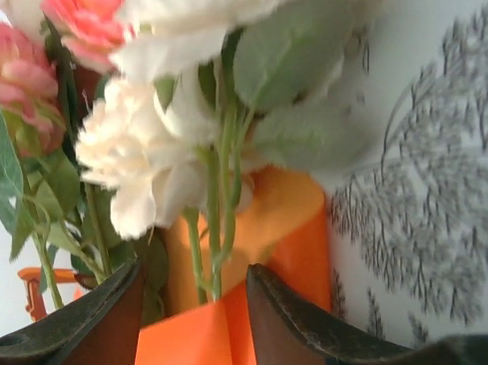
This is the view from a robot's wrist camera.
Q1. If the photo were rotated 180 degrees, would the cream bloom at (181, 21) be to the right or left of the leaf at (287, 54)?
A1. Right.

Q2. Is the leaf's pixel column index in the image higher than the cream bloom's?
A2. Yes.

